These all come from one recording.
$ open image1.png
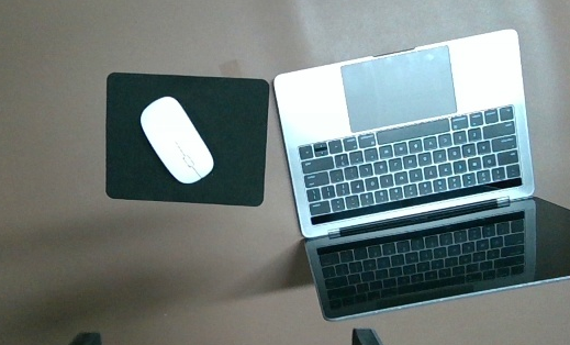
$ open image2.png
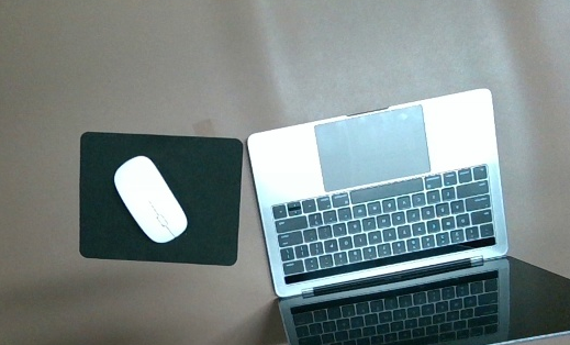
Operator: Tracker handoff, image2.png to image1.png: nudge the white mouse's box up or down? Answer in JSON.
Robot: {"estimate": "up"}
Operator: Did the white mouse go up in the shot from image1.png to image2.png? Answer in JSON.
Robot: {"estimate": "no"}
